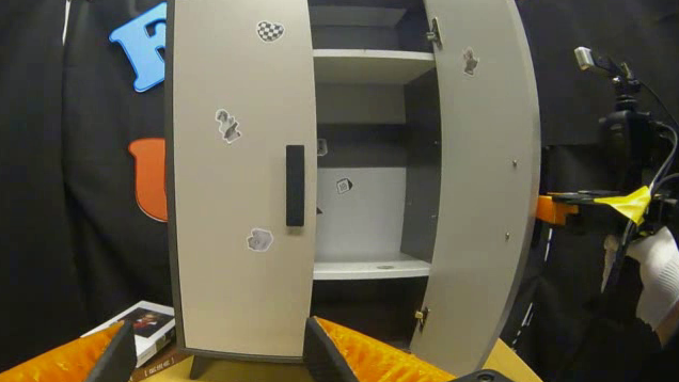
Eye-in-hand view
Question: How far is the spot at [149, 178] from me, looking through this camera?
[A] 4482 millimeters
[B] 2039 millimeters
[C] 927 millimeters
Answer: C

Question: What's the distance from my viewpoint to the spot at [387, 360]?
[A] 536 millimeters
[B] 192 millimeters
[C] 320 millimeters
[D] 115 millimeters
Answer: D

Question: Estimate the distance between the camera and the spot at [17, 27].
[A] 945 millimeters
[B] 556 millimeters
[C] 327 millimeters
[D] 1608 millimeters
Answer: B

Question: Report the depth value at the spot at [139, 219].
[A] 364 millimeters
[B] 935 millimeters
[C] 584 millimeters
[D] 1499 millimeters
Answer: B

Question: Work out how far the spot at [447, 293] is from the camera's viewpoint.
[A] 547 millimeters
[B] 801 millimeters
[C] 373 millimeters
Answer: A

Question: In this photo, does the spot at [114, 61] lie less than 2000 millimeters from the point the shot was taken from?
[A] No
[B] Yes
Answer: B

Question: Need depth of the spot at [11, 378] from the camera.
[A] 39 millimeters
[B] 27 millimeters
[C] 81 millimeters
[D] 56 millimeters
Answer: D

